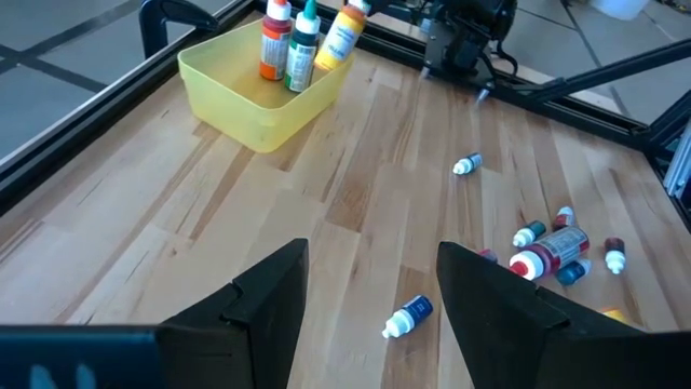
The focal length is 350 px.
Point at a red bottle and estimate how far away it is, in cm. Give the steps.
Pixel: (543, 257)
Endpoints: (541, 239), (557, 270)
Span in pixels = √((557 - 541)² + (270 - 239)²) = 35 px
True span ≈ 3.3 cm
Distance = focal length × true span / span in pixels = 350 × 3.3 / 35 = 33.0 cm
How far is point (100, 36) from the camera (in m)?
1.827
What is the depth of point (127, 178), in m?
0.322
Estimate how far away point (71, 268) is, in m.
0.259
